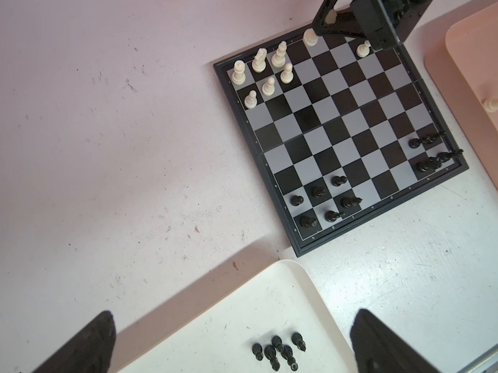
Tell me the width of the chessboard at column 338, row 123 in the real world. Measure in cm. 24.6 cm, roughly.
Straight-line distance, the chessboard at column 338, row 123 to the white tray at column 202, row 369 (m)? Best guess: 0.326 m.
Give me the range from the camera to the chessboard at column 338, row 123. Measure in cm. The chessboard at column 338, row 123 sits about 30.8 cm away.
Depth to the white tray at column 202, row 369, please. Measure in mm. About 282 mm.
